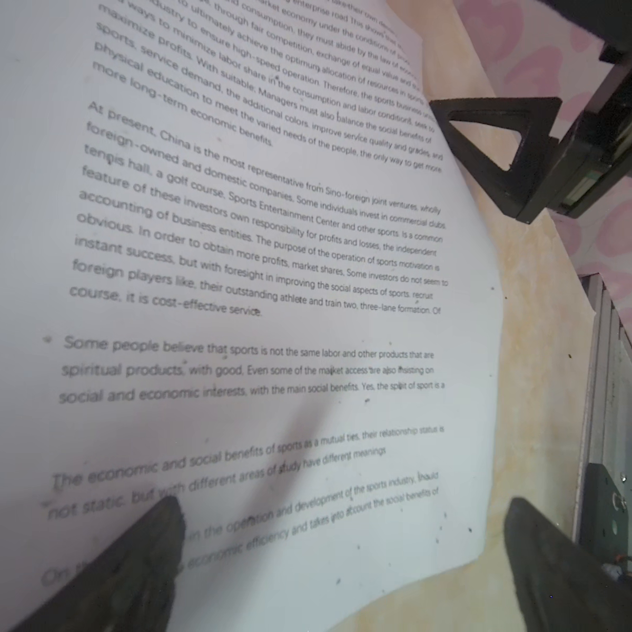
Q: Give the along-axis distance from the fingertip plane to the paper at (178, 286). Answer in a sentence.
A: For the fingertips to be even with the paper at (178, 286), the arm must advance 0.041 m.
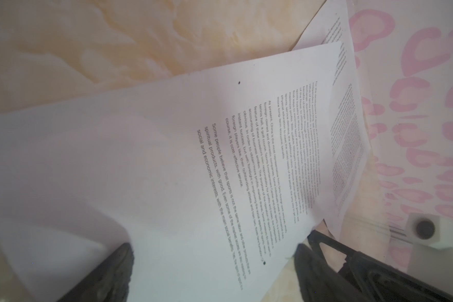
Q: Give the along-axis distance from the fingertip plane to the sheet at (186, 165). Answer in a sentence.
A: For the fingertips to be even with the sheet at (186, 165), the arm must advance 0.040 m.
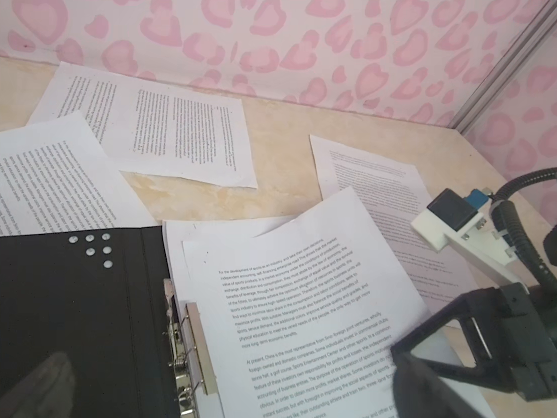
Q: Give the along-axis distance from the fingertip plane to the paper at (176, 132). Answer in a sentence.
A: For the fingertips to be even with the paper at (176, 132), the arm must advance 0.403 m.
